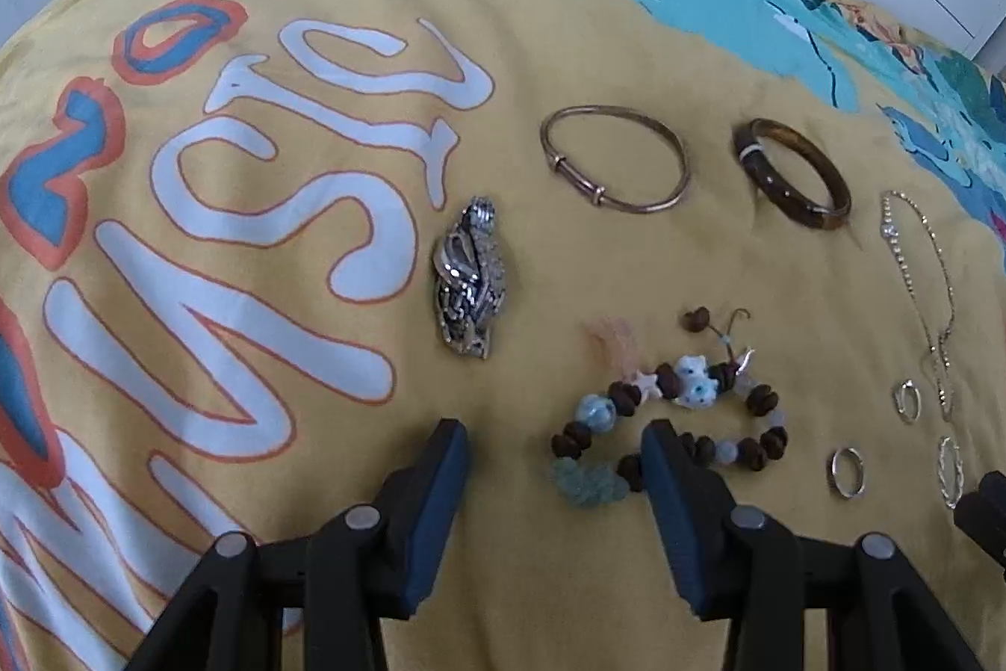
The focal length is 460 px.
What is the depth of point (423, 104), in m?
0.158
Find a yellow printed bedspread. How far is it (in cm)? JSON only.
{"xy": [531, 651], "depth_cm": 8.5}
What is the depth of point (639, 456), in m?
0.117
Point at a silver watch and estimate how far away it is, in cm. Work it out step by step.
Location: (472, 277)
Edges: (435, 280), (505, 276)
Span in the image = sqrt((505 - 435)**2 + (280 - 276)**2) = 70 px
Real span ~ 2.1 cm
Depth = focal length * real span / span in the image = 460 * 2.1 / 70 = 13.8 cm
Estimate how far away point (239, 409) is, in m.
0.089
